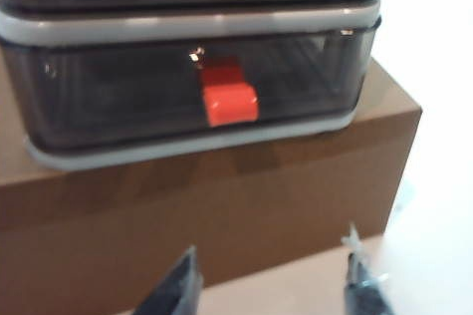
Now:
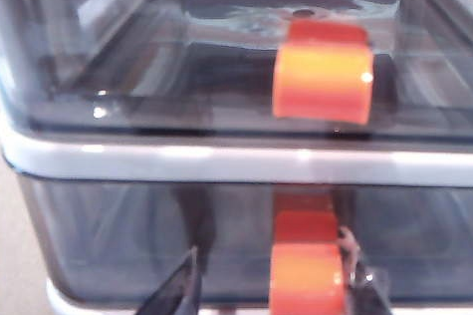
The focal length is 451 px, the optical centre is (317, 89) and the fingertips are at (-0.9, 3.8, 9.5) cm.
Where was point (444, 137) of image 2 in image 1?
[303, 0]
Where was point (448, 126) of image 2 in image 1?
out of view
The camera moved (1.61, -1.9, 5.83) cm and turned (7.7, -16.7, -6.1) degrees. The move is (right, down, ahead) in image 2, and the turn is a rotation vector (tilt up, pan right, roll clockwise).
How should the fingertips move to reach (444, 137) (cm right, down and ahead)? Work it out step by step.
Match in image 1: (303, 0)
Lens distortion: small
Without the rotation = (303, 0) rotated by (-7.7, 16.7, 6.1) degrees = (443, 66)
Disparity in y = 66 - 137 = -71 px
Pixels from centre = 66 - 89 = -23 px
Depth = (focal length × move down - pixels from centre × move ahead) / disparity = (451 × (-1.9) - (-23) × 5.83) / (-71) = (-856.9 - (-134.09)) / (-71) = -722.81 / (-71) = 10.2 cm
Right of the camera = (x - centre x) × depth / focal length = (444 - 317) × 10.2 / 451 = 2.9 cm
Down from the camera = (y - centre y) × depth / focal length = (137 - 89) × 10.2 / 451 = 1.1 cm
Offset = (right, down, depth) - fingertips = (2.9, 1.1, 10.2) - (-0.9, 3.8, 9.5) = (3.8, -2.7, 0.7) cm
Would closing now pinch that exact spot? no
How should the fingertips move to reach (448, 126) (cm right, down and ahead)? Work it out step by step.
Match in image 1: out of view, so can't triangulate
Depth ≈ 9.9 cm
Right of the camera = (x - centre x) × depth / focal length = (448 - 317) × 9.9 / 451 = 2.9 cm
Down from the camera = (y - centre y) × depth / focal length = (126 - 89) × 9.9 / 451 = 0.8 cm
Offset = (right, down, depth) - fingertips = (2.9, 0.8, 9.9) - (-0.9, 3.8, 9.5) = (3.8, -3.0, 0.4) cm
Would closing now pinch that exact spot? no
